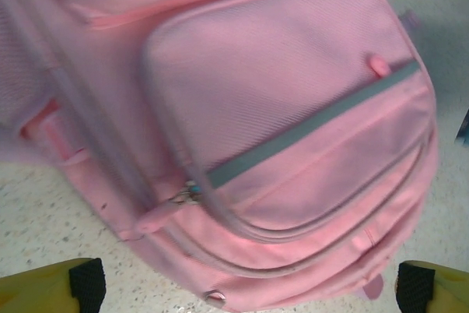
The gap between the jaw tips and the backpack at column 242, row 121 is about 10 cm.
